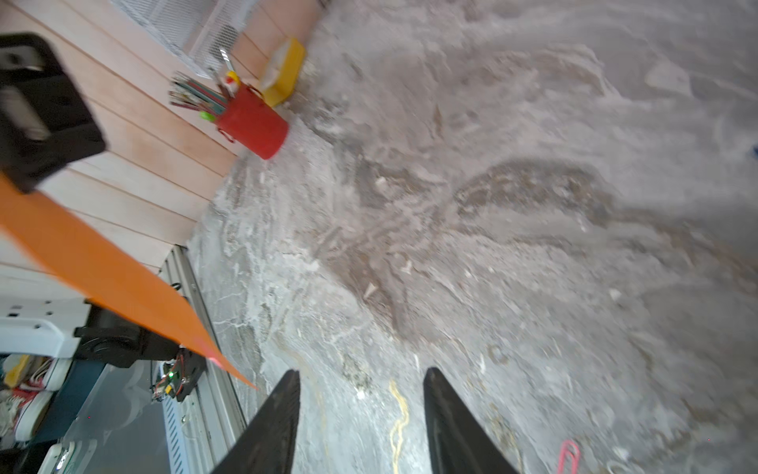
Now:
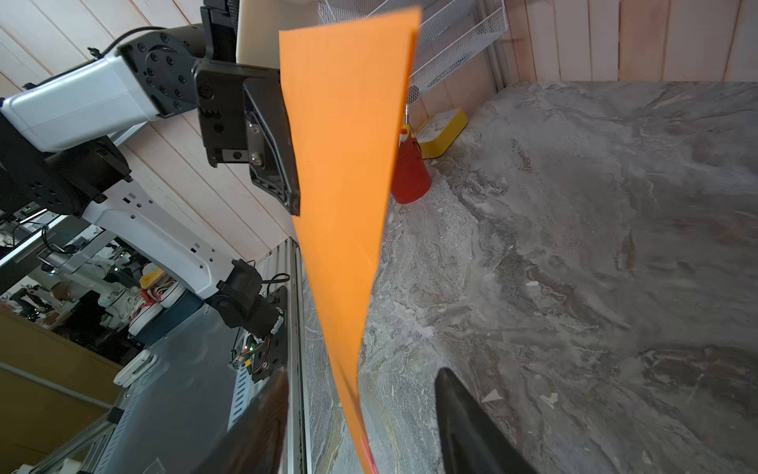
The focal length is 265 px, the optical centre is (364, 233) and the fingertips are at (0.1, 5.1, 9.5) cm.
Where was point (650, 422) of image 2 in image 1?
[466, 246]
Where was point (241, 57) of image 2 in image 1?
out of view
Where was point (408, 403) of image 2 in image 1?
[312, 334]
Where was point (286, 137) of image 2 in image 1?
out of view
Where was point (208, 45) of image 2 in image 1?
out of view
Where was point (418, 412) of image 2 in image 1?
[321, 337]
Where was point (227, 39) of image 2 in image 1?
out of view
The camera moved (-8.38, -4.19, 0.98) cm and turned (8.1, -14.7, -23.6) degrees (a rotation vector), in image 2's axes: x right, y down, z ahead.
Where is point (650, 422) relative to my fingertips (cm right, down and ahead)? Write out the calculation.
Same point in image 1: (466, 246)
Lens distortion: small
Without the rotation = (466, 246) rotated by (-8.1, 14.7, 23.6) degrees = (532, 351)
Parallax in x = 532 - 650 = -118 px
Pixels from centre = 532 - 364 = 168 px
Depth = (focal length * move right - pixels from centre * move ahead) / parallax = (265 * (-8.38) - 168 * 0.98) / (-118) = (-2220.7 - 164.64) / (-118) = -2385.34 / (-118) = 20.2 cm
Right of the camera ~ 21.9 cm
Down from the camera ~ 13.4 cm
From the fingertips = (right, down, depth) - fingertips = (21.9, 13.4, 20.2) - (0.1, 5.1, 9.5) = (21.8, 8.3, 10.7) cm
Would closing now pinch that exact spot? no
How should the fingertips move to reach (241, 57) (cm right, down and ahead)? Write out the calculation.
Same point in image 1: out of view, so can't triangulate
Depth ~ 16.0 cm
Right of the camera ~ -7.4 cm
Down from the camera ~ -9.9 cm
From the fingertips = (right, down, depth) - fingertips = (-7.4, -9.9, 16.0) - (0.1, 5.1, 9.5) = (-7.5, -15.0, 6.5) cm
Would closing now pinch that exact spot? no
